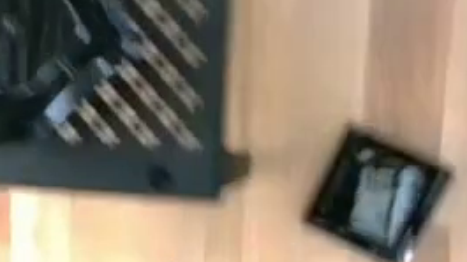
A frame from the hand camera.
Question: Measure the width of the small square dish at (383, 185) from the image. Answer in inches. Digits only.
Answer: 2.3

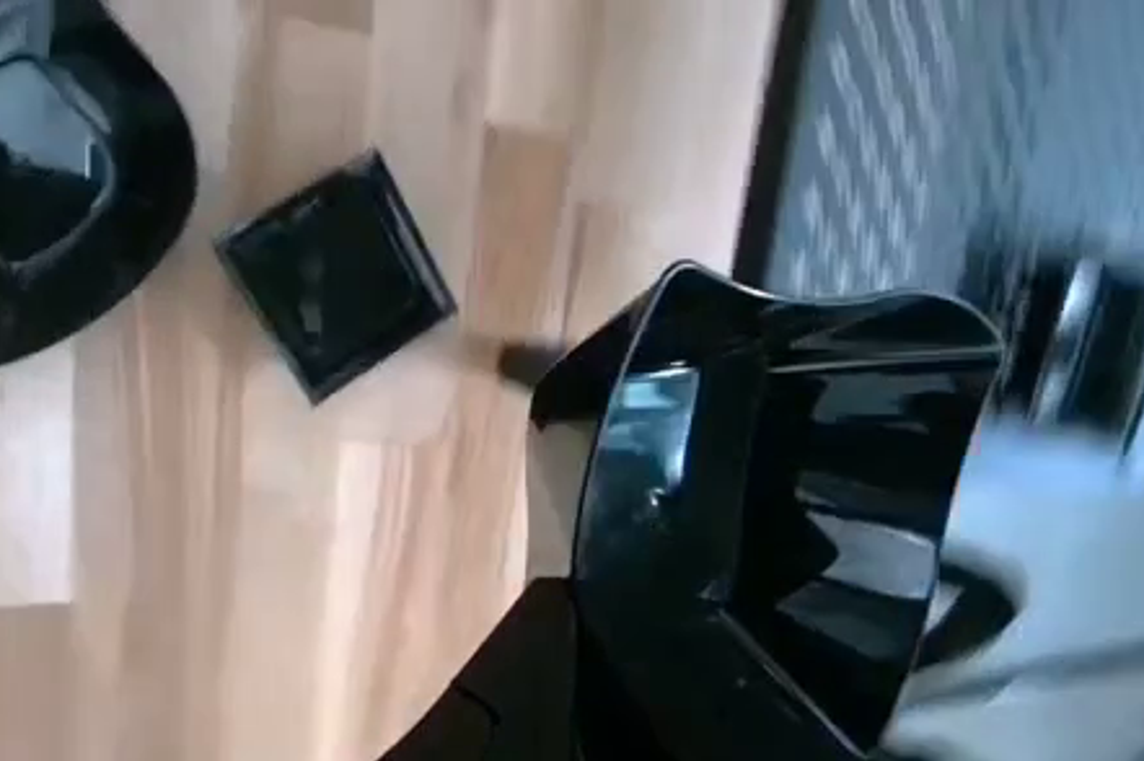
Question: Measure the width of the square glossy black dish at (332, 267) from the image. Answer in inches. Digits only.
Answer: 2.5

